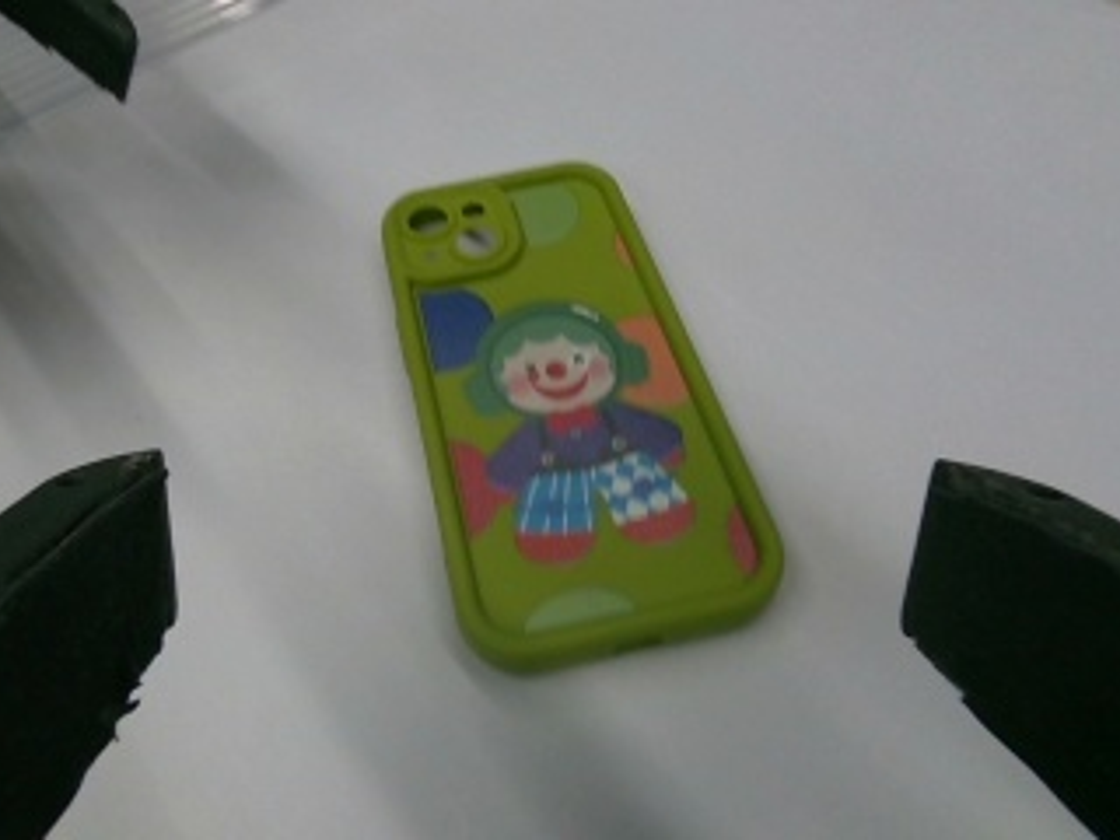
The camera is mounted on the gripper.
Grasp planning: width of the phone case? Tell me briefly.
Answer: Roughly 7.3 cm.
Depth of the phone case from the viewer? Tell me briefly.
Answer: Approximately 17.6 cm.
